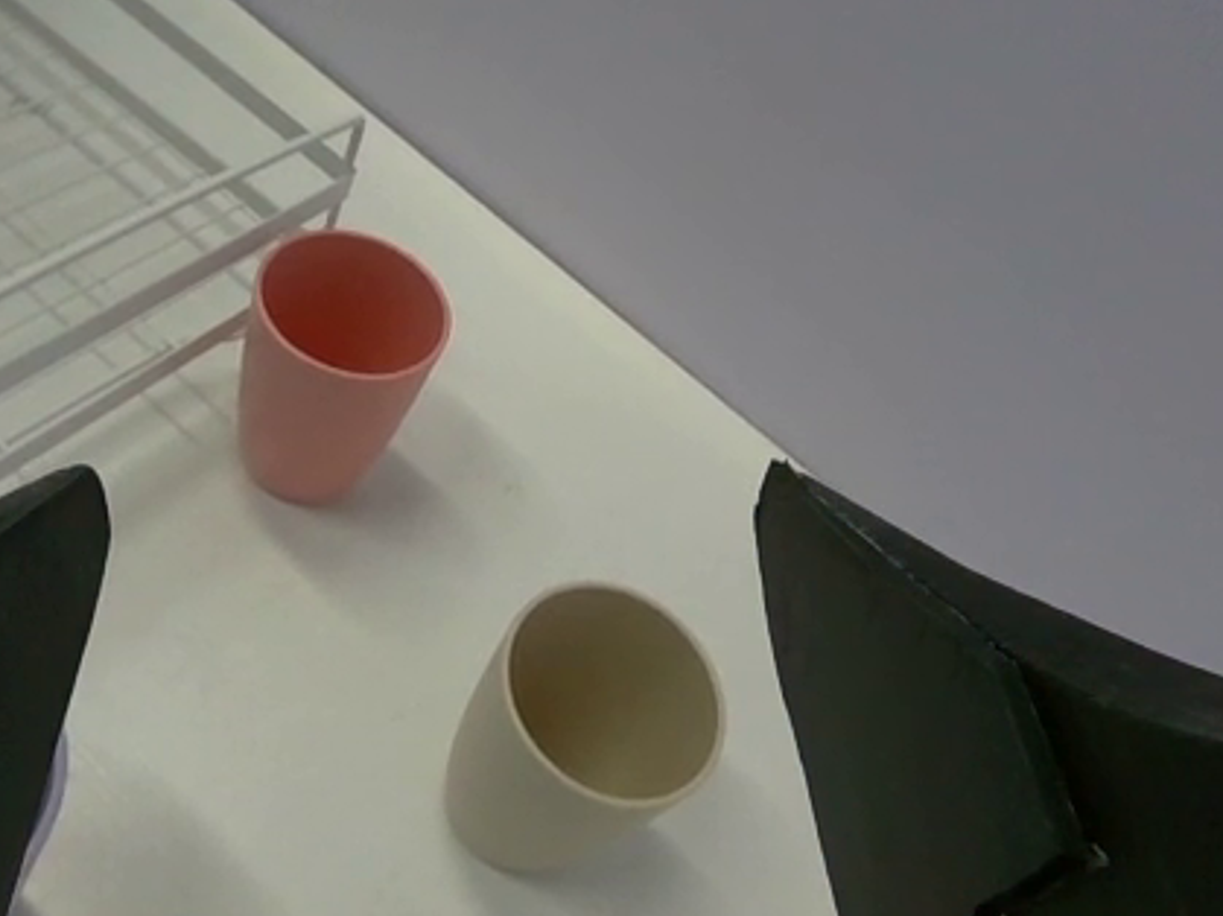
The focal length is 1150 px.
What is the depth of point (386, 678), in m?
0.462
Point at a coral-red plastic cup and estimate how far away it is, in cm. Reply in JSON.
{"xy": [348, 319], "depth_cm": 49.2}
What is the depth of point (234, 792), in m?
0.415
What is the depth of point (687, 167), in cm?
57.4
